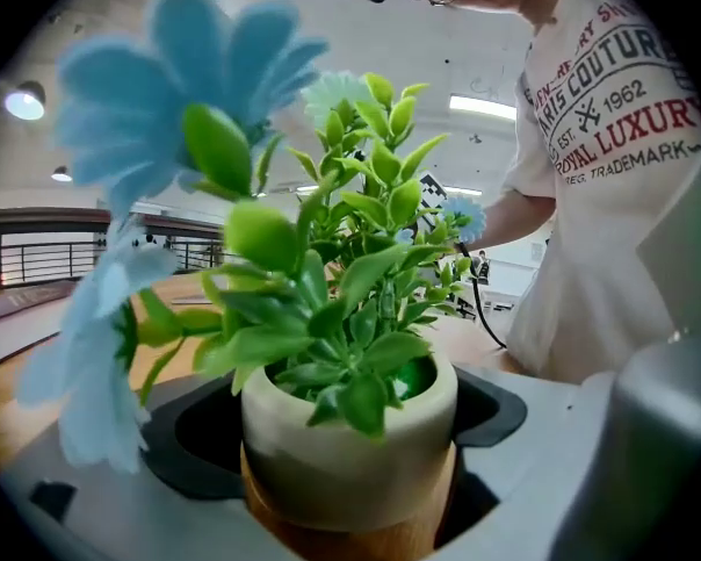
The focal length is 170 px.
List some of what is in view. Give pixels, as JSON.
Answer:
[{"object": "potted plant", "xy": [346, 447]}]

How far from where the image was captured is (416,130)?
2.493 metres

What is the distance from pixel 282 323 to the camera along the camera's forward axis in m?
0.056

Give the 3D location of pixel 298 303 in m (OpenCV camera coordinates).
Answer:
(-0.018, 0.008, 0.058)

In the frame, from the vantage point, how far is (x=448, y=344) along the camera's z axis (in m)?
0.286

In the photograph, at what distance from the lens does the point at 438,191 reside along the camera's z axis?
22.3 centimetres

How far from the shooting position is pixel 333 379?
6.3 centimetres

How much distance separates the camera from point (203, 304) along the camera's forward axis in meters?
0.293

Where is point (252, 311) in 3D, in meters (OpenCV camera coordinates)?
(-0.032, 0.010, 0.053)

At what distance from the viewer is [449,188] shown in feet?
11.965

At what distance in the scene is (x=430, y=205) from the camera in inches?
8.63
